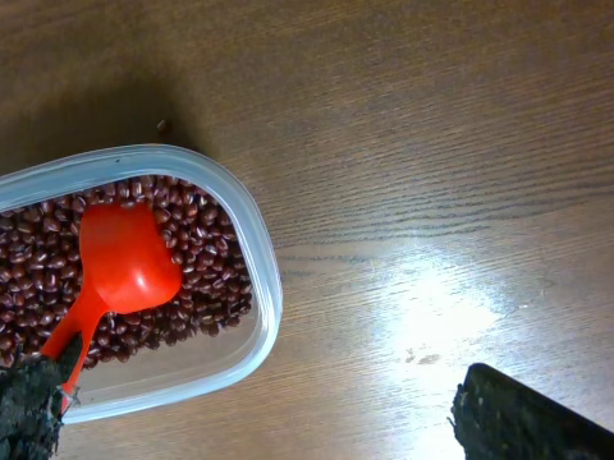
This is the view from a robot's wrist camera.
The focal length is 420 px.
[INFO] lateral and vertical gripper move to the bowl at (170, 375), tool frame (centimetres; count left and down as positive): +5, +8
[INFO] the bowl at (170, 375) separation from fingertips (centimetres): 12
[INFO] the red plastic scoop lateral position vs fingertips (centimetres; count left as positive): +6
